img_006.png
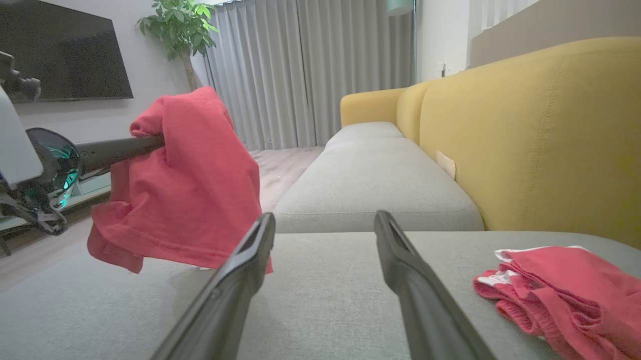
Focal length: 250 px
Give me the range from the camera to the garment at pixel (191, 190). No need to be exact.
Around 22 centimetres
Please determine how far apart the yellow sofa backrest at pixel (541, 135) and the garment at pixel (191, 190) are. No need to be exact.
Around 59 centimetres
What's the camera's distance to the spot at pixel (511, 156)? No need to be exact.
Around 52 centimetres
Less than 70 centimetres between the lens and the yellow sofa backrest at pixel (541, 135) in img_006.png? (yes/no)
Yes
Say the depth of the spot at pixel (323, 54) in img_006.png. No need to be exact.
Around 335 centimetres
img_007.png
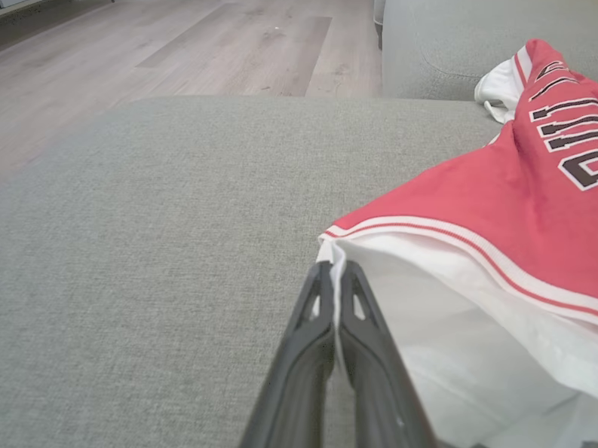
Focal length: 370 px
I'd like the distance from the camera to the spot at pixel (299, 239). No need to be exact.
Around 21 centimetres
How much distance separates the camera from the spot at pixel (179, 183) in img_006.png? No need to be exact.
Around 22 centimetres
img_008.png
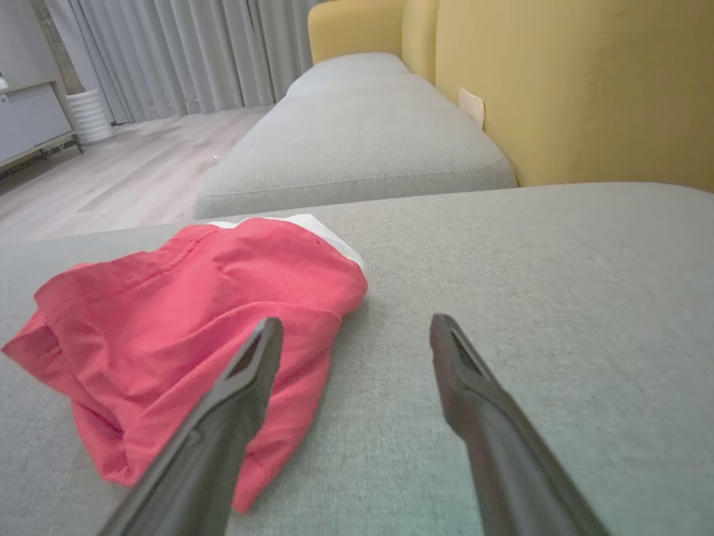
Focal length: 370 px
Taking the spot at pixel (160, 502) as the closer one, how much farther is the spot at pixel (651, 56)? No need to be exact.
Around 38 centimetres
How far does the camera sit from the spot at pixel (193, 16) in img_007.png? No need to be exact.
Around 221 centimetres
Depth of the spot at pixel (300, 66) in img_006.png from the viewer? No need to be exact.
Around 345 centimetres
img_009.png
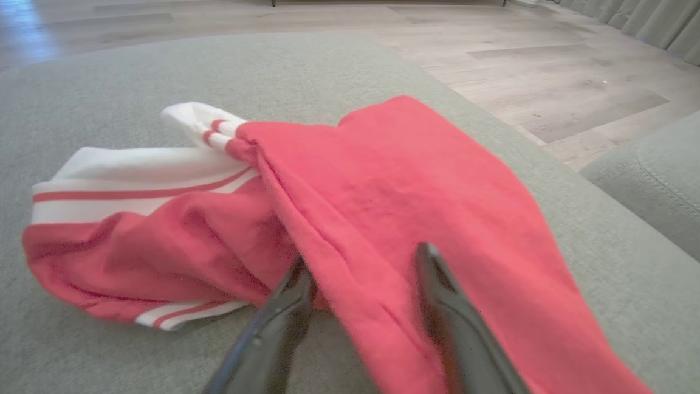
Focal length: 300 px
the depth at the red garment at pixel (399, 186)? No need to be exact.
Around 11 centimetres
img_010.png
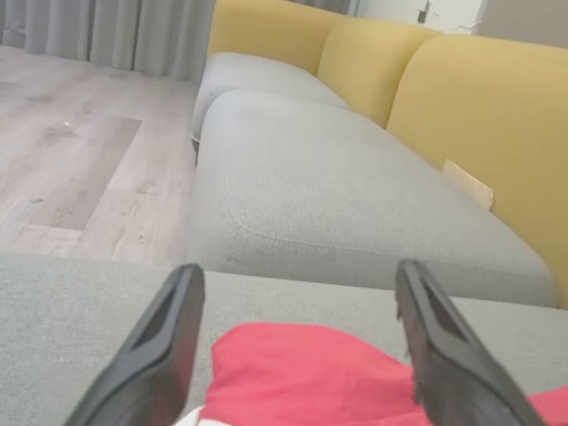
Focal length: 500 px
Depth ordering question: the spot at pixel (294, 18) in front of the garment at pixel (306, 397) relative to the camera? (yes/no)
No
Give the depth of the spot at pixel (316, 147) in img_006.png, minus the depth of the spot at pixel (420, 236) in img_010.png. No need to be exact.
291 centimetres
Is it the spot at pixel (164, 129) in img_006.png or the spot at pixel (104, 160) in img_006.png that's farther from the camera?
The spot at pixel (164, 129) in img_006.png
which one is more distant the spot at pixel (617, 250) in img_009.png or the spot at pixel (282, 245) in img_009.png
The spot at pixel (617, 250) in img_009.png
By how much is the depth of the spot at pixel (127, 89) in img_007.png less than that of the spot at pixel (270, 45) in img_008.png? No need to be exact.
190 centimetres
